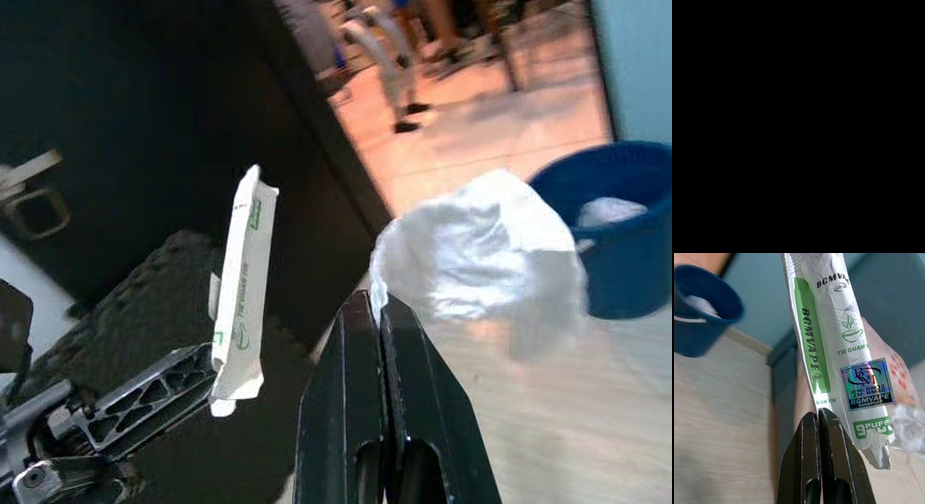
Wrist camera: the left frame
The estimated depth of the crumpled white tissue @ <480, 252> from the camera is 4.6 in.
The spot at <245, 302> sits 8.1 in from the camera.
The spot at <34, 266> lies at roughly 33.1 in from the camera.
